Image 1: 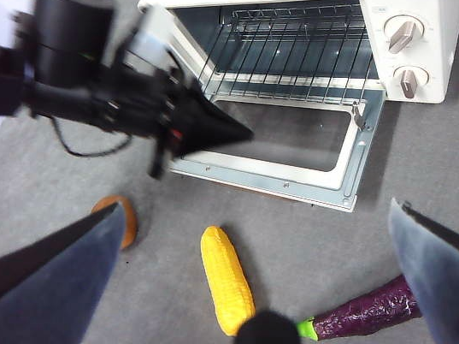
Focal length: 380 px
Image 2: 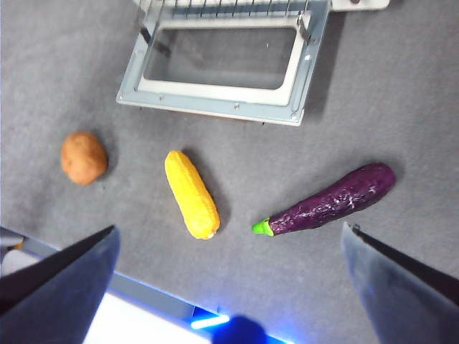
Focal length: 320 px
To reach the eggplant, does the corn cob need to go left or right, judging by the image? Right.
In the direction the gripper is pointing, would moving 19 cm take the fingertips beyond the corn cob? Nope.
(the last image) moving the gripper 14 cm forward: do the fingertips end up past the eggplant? Nope.
